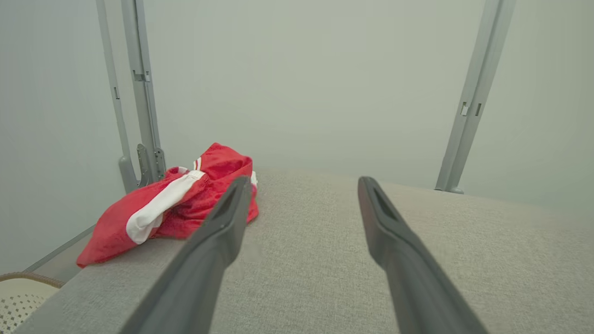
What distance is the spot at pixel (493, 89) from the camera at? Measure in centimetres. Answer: Depth: 71.1 cm.
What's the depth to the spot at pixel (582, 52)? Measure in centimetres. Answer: It's roughly 63.2 cm from the lens.
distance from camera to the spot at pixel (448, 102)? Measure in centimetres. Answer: Close to 73.8 cm.
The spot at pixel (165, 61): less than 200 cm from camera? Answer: Yes
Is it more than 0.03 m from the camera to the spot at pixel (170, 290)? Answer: Yes
